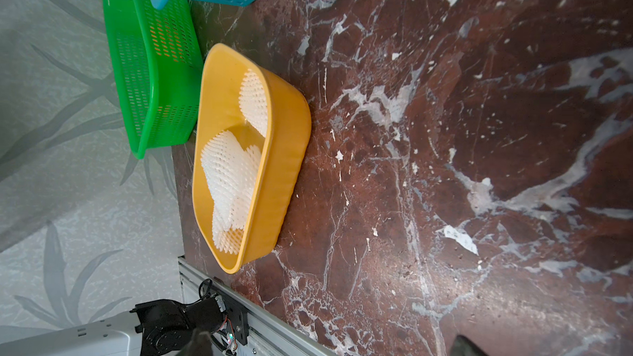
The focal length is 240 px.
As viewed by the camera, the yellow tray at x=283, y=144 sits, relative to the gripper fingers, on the left.
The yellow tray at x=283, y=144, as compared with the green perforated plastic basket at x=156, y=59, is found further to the right in the image.
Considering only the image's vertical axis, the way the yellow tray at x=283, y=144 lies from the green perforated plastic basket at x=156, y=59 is down.
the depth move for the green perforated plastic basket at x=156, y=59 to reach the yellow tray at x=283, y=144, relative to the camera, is closer
